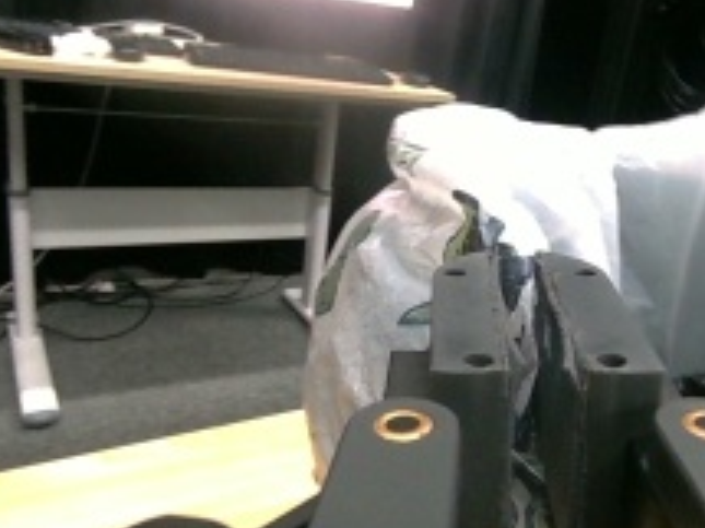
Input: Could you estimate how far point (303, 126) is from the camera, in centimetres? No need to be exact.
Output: around 201 cm
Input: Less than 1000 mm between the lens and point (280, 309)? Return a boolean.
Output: false
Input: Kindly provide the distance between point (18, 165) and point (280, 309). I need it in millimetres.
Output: around 793 mm
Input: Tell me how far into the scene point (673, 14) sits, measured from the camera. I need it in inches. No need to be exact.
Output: around 53 in
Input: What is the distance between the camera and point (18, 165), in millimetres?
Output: around 1632 mm
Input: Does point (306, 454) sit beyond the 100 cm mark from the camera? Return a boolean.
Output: false
